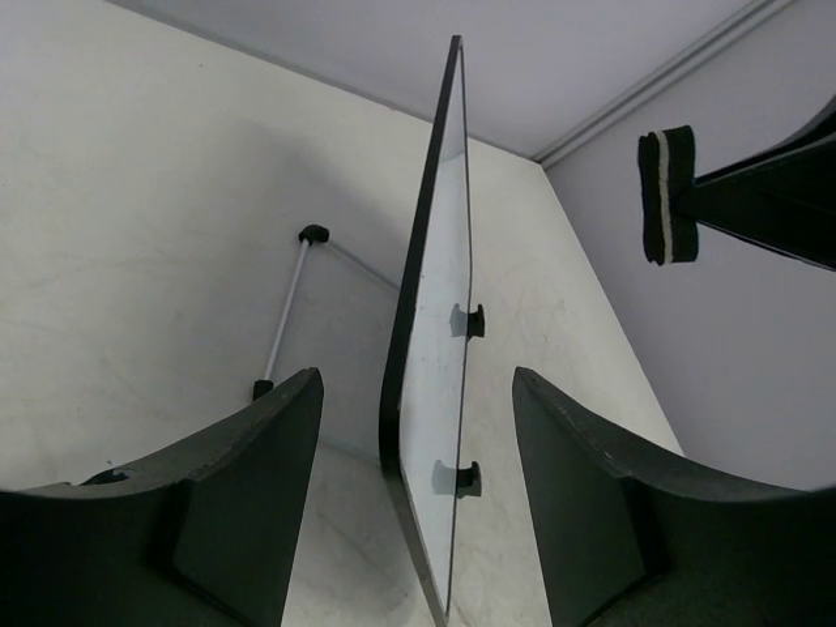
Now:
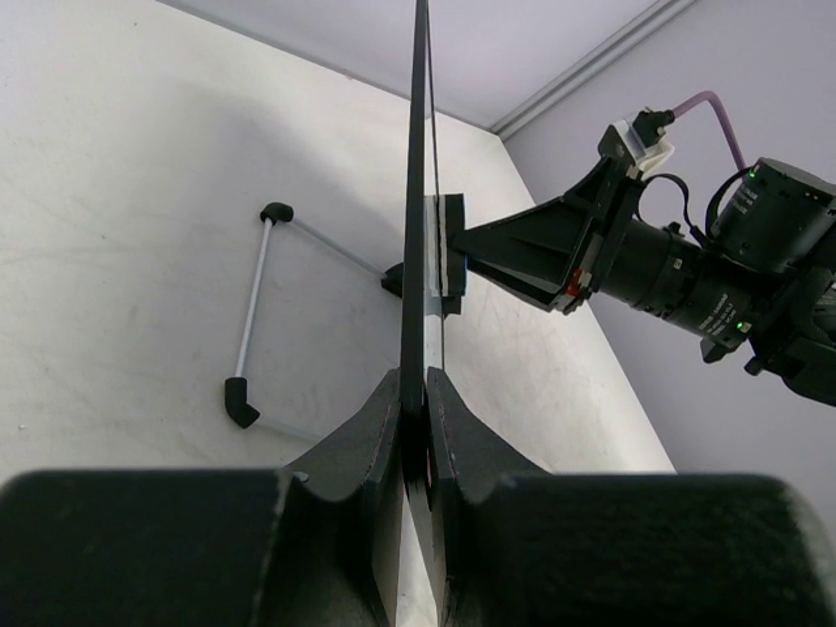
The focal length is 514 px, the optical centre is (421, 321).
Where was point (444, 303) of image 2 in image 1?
[469, 324]
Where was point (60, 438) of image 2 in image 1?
[110, 420]
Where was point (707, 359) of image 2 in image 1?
moved
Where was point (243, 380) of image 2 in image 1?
[270, 383]
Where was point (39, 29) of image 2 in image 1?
[122, 74]
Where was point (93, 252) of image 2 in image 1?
[149, 264]
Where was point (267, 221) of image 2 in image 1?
[304, 241]
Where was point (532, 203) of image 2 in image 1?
[571, 230]
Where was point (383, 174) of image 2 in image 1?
hidden
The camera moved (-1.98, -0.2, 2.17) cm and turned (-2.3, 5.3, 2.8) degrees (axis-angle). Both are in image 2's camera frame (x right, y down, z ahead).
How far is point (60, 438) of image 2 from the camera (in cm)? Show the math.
In image 1: (110, 420)
Lens distortion: small
Without the rotation = (110, 420) rotated by (2.3, -5.3, -2.8) degrees = (49, 421)
Shift in y = 421 - 438 = -17 px
Pixels from centre = 421 - 321 = 100 px
Depth = (focal length × move down - pixels from centre × move ahead) / shift = (514 × (-0.2) - 100 × 2.17) / (-17) = (-102.8 - 217) / (-17) = -319.8 / (-17) = 18.8 cm
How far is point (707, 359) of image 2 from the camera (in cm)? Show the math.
In image 1: it moved, so can't triangulate
Depth by eye ≈ 36.4 cm
